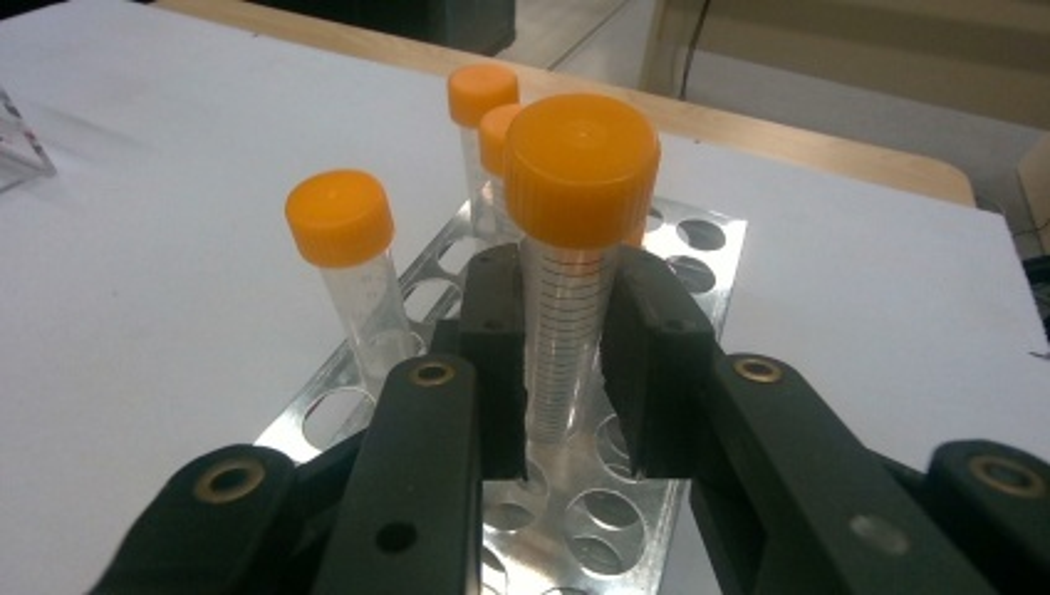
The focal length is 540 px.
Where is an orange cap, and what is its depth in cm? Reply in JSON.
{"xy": [338, 209], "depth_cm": 10.8}
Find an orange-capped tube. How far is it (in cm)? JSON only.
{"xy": [580, 154], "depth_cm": 6.0}
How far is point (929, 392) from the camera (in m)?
0.242
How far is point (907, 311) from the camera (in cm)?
27.6
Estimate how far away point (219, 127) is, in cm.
36.8
